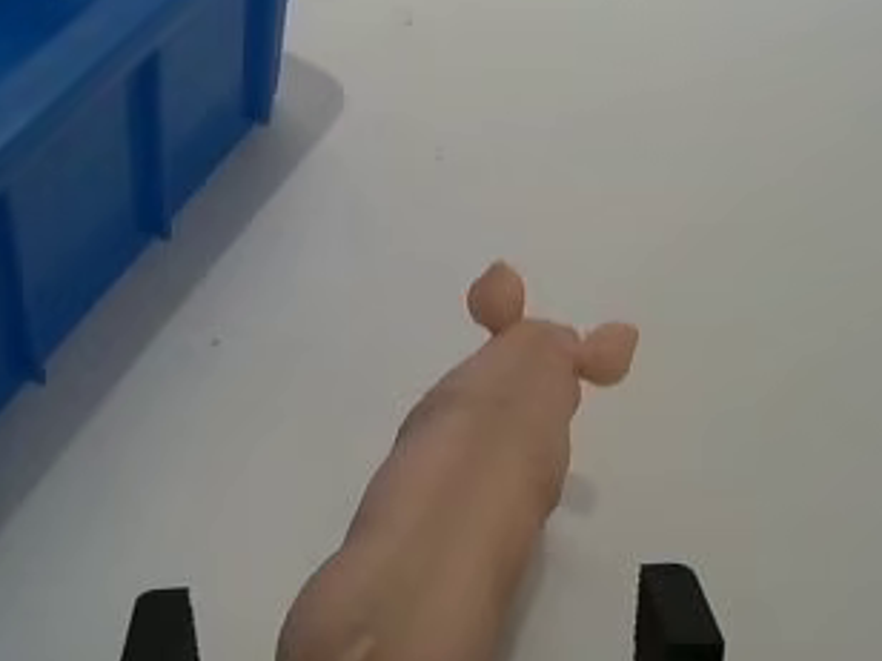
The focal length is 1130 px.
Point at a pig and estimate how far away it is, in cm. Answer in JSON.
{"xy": [462, 499], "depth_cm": 16.6}
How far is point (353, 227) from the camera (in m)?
0.27
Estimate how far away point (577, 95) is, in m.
0.31
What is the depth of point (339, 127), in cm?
29.0
